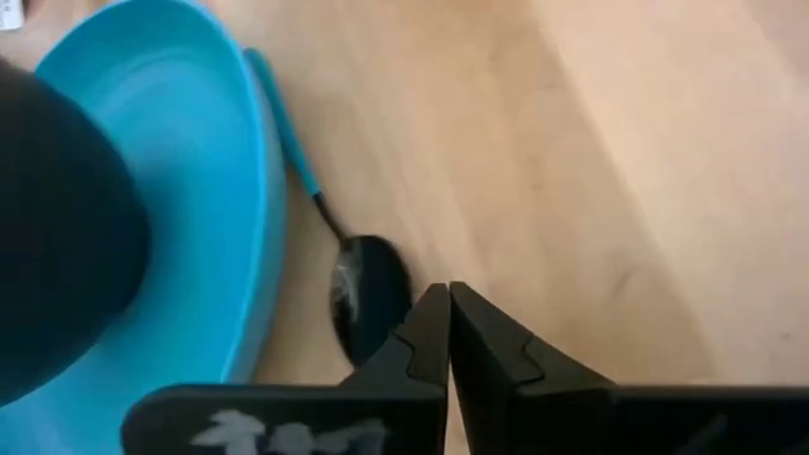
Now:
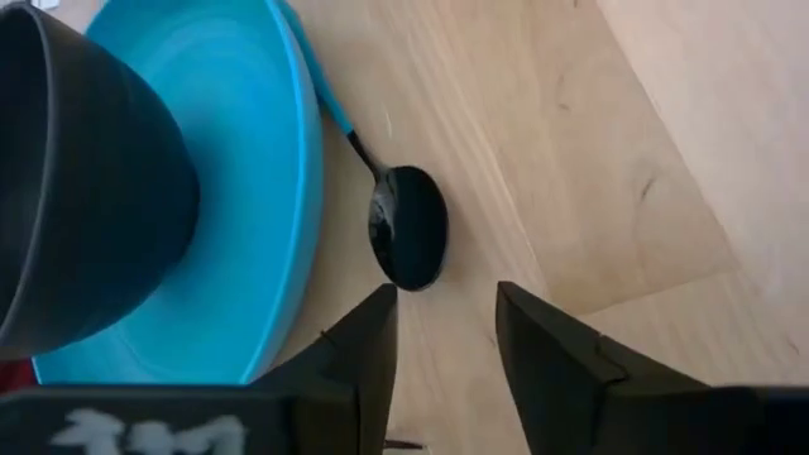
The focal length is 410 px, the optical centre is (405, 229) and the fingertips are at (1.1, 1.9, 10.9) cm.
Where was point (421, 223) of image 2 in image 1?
[386, 308]
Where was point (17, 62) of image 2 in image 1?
out of view
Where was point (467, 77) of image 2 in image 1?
[440, 149]
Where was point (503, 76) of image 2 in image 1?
[477, 151]
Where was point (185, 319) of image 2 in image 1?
[123, 381]
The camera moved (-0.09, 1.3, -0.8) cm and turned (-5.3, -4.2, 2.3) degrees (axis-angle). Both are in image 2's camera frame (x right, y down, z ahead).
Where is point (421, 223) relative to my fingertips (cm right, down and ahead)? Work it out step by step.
Same point in image 1: (386, 308)
Lens distortion: small
With the camera's turn undone = (386, 308) rotated by (5.3, 4.2, -2.3) degrees = (419, 269)
Shift in y = 269 - 223 = 46 px
Pixels from centre = 269 - 229 = 40 px
Depth = (focal length * move down - pixels from centre * move ahead) / shift = (410 * 1.3 - 40 * (-0.8)) / 46 = (533 - (-32)) / 46 = 565 / 46 = 12.3 cm
Right of the camera = (x - centre x) * depth / focal length = (421 - 405) * 12.3 / 410 = 0.5 cm
Down from the camera = (y - centre y) * depth / focal length = (223 - 229) * 12.3 / 410 = -0.2 cm
Offset = (right, down, depth) - fingertips = (0.5, -0.2, 12.3) - (1.1, 1.9, 10.9) = (-0.6, -2.1, 1.4) cm
Between the fingers? no
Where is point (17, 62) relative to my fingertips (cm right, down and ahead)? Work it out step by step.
Same point in image 1: out of view, so can't triangulate
Depth by eye: about 19.1 cm
Right of the camera: about -18.3 cm
Down from the camera: about -7.9 cm
Offset = (right, down, depth) - fingertips = (-18.3, -7.9, 19.1) - (1.1, 1.9, 10.9) = (-19.4, -9.8, 8.2) cm
Between the fingers? no
